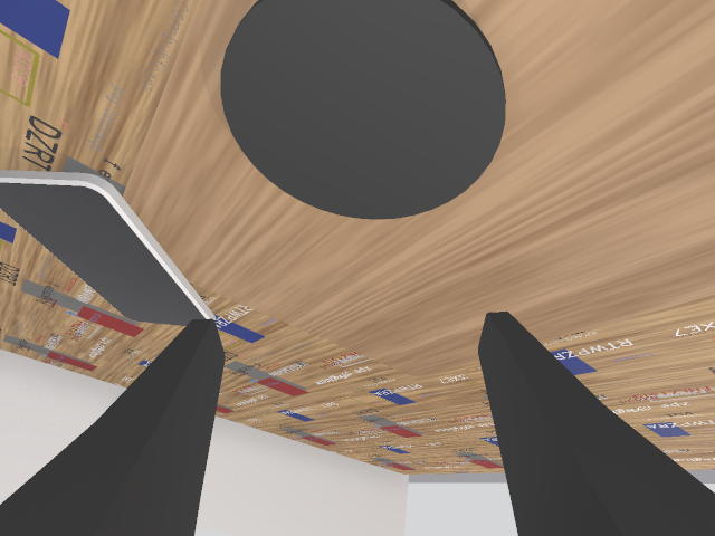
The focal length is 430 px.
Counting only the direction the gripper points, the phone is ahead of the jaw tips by 13.2 centimetres.
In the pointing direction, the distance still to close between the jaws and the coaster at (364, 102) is 7.8 centimetres.
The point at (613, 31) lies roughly 11.0 centimetres from the fingertips.
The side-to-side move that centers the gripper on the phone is 13.8 centimetres to the left.
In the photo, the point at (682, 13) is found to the right of the gripper.
